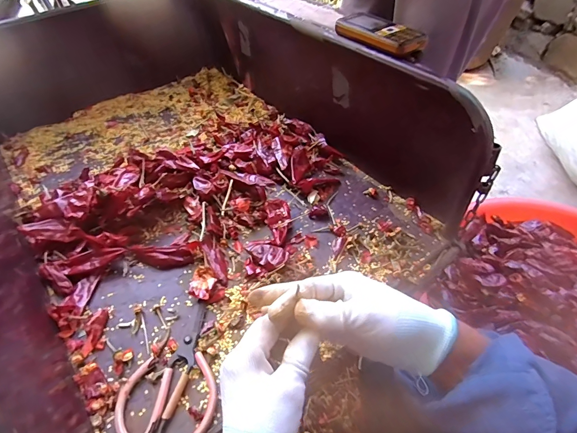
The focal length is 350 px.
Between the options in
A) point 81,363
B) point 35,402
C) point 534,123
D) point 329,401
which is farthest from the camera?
point 534,123

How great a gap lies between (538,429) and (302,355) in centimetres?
18.3

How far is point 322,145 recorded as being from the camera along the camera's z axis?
0.66 m

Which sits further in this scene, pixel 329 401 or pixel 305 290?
pixel 329 401

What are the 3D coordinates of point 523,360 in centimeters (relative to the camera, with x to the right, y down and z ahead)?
(19.6, 12.0, 29.0)

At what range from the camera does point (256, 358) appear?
281 millimetres

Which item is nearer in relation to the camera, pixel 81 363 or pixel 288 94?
pixel 81 363

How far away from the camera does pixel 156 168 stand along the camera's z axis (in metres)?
0.60

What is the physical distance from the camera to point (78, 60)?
814 millimetres

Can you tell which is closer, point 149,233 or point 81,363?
point 81,363

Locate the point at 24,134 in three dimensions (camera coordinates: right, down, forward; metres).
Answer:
(-0.586, -0.183, 0.767)

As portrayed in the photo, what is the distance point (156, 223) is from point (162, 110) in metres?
0.37

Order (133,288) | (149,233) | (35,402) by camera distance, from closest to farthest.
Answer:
1. (35,402)
2. (133,288)
3. (149,233)

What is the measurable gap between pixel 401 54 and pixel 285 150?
260 millimetres

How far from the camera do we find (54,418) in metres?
0.38

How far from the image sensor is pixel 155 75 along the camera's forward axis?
0.91 m

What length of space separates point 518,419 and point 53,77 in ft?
3.29

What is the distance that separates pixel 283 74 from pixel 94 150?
431 mm

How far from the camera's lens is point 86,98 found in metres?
0.85

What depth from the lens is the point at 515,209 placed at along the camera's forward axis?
87.2cm

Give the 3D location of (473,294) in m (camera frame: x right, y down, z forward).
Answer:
(0.378, 0.159, 0.710)

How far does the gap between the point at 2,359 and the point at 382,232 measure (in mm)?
531

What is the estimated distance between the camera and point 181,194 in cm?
59.1
